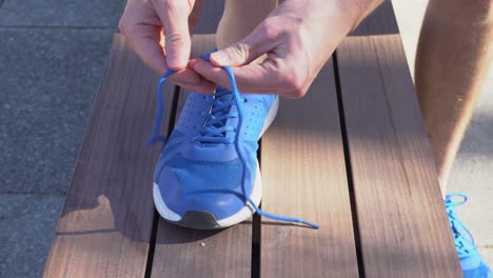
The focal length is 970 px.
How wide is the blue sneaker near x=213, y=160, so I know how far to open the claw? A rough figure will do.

Probably around 11 centimeters.

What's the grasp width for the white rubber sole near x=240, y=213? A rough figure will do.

About 10 centimeters across.

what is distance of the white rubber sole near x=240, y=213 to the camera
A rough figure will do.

I'd say 102 centimeters.

